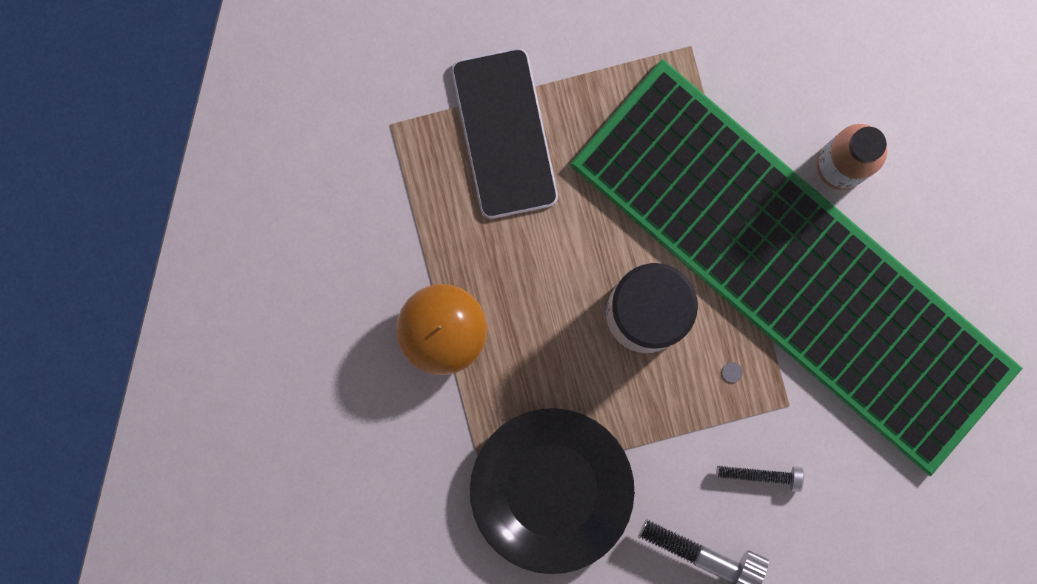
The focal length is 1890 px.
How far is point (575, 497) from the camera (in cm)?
172.2
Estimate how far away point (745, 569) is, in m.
1.679
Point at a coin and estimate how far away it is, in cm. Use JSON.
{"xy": [732, 372], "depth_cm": 173.3}
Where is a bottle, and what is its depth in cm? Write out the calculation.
Position in the image: (852, 156)
Endpoints: (836, 135), (868, 177)
Size in pixels = sqrt((868 - 836)^2 + (177 - 135)^2) = 53 px
Real size ≈ 4.6 cm
Depth = focal length * real size / size in pixels = 1890 * 4.6 / 53 = 164.0 cm
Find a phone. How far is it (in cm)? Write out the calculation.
Position in the image: (504, 133)
Endpoints: (488, 54), (521, 212)
Size in pixels = sqrt((521 - 488)^2 + (212 - 54)^2) = 161 px
Real size ≈ 15.0 cm
Depth = focal length * real size / size in pixels = 1890 * 15.0 / 161 = 176.1 cm
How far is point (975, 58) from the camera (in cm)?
175.8
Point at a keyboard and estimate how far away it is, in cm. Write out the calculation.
Position in the image: (796, 267)
Endpoints: (615, 112), (976, 422)
Size in pixels = sqrt((976 - 615)^2 + (422 - 112)^2) = 476 px
Real size ≈ 43.3 cm
Depth = focal length * real size / size in pixels = 1890 * 43.3 / 476 = 171.9 cm
